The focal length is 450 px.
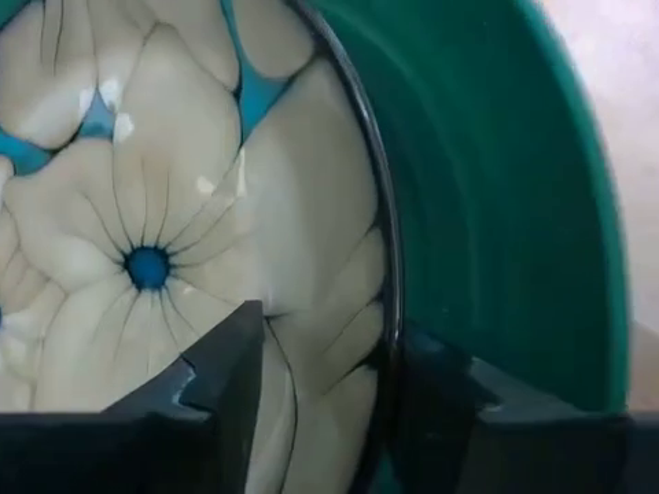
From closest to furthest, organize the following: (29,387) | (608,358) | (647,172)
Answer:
(608,358)
(647,172)
(29,387)

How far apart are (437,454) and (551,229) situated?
0.056 m

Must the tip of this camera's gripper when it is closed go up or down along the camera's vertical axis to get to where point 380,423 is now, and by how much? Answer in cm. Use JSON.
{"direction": "down", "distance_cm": 2.0}

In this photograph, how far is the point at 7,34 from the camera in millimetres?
158

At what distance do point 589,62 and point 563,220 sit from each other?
52 mm

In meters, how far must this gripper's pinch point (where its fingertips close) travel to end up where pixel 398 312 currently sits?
0.022

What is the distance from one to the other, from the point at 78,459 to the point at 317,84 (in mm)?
95

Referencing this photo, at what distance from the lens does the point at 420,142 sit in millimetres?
113

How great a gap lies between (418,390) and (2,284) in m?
0.155

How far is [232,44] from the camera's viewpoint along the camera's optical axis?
0.120 m

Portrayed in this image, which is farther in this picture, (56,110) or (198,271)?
(56,110)

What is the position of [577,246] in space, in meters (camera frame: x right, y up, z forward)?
(0.052, 0.000, 0.100)

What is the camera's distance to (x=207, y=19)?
0.125 meters

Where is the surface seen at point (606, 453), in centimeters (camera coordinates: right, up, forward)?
(2.4, -1.8, 4.1)

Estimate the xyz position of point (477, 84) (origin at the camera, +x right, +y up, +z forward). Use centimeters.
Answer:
(3.3, 3.7, 10.4)

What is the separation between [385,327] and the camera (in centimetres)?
9.4

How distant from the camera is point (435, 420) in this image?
7.2 cm

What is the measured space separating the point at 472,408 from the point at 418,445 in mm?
21

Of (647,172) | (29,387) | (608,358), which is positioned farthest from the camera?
(29,387)

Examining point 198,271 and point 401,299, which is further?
point 198,271

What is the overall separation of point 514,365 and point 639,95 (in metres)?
0.076

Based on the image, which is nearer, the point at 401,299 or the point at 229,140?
the point at 401,299

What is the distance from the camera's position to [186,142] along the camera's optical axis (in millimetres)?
127

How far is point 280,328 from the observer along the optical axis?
0.353 ft

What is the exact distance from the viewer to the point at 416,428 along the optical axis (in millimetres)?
79

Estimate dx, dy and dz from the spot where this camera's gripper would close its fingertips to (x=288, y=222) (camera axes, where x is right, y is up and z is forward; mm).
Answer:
(-10, 23, 1)

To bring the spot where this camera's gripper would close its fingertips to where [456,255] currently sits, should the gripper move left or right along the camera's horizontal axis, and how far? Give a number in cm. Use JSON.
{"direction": "right", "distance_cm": 3.1}
